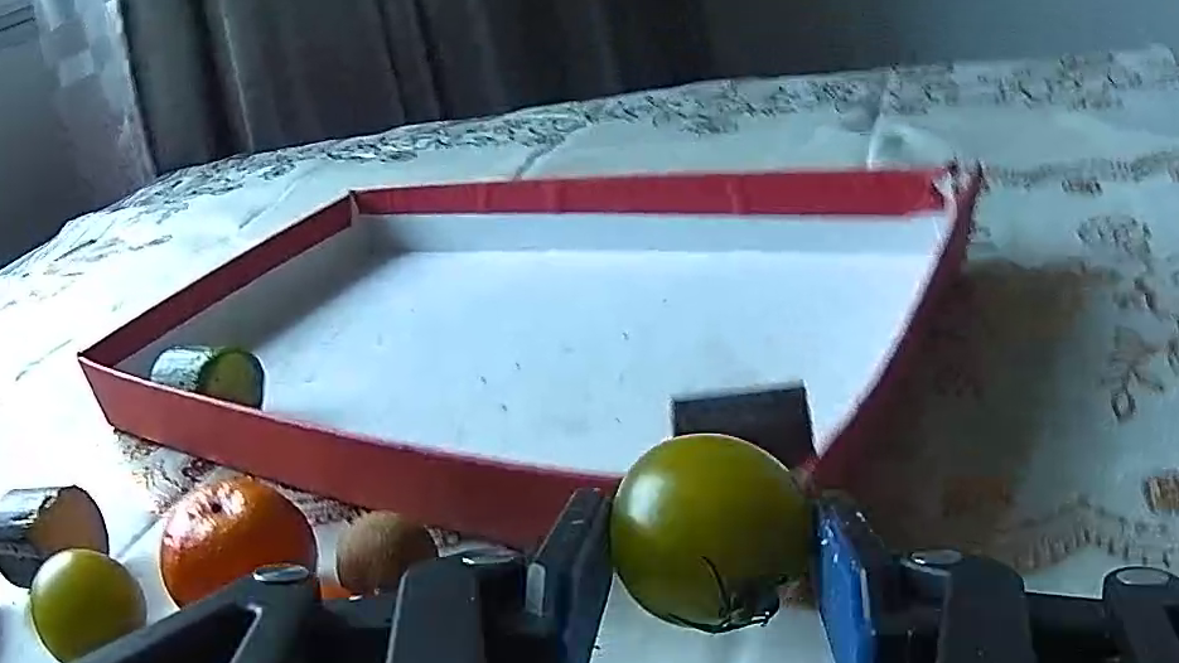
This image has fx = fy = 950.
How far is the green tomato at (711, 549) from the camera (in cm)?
13.4
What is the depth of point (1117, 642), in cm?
7.9
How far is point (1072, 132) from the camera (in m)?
0.483
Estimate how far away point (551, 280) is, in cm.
40.4
